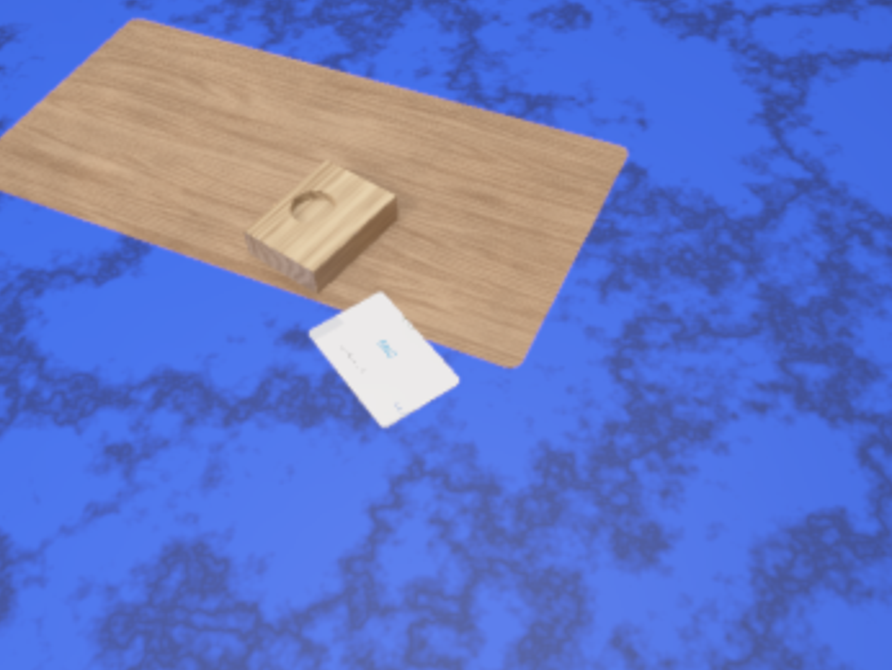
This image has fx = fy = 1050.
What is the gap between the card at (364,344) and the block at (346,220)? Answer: Roughly 22 millimetres.
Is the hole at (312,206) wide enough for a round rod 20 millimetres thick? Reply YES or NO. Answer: YES.
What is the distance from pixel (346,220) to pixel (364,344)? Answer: Roughly 87 millimetres.
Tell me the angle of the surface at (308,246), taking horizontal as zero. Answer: Roughly 0°.
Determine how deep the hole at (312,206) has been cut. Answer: Roughly 8 millimetres.
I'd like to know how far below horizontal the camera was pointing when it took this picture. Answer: Roughly 52°.
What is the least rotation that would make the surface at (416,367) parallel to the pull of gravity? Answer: Roughly 90°.
